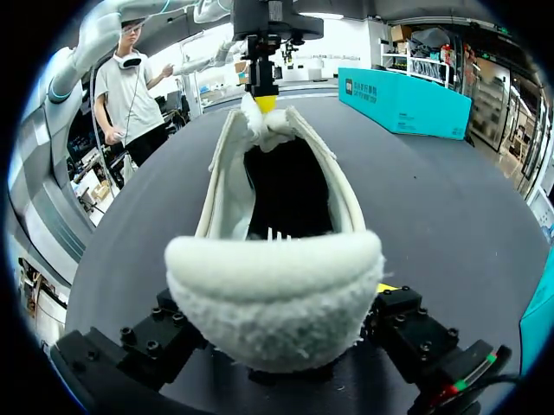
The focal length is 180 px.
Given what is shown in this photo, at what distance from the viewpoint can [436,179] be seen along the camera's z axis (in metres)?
0.207

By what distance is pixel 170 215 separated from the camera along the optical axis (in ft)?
0.680

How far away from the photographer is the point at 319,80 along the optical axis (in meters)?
1.356

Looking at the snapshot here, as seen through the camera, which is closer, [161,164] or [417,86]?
[417,86]

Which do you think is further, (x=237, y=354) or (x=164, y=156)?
(x=164, y=156)

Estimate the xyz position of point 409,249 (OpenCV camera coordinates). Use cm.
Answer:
(11.0, 3.4, 14.0)

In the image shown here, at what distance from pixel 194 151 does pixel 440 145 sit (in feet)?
1.854

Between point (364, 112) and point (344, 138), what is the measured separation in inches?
8.11

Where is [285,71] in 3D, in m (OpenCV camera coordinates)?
(-0.063, -1.569, 1.568)

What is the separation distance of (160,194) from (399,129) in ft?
1.603

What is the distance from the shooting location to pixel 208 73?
2784 mm

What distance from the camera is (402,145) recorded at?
0.284 metres

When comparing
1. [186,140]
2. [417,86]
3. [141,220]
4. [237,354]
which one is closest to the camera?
[237,354]

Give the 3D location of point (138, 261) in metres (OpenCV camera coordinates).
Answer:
(-0.185, 0.059, 0.156)

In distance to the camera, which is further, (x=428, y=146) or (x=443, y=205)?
(x=428, y=146)

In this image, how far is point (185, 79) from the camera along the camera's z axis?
1.257 meters

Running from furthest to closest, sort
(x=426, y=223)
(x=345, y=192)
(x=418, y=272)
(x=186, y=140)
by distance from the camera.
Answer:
(x=186, y=140)
(x=426, y=223)
(x=418, y=272)
(x=345, y=192)

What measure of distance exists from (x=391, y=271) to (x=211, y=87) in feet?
14.743

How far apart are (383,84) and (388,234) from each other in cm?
35.3

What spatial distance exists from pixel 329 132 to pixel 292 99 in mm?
445

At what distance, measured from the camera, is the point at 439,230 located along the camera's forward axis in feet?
0.482

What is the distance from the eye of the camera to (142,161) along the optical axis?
828 mm

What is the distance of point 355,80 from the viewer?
40.6cm
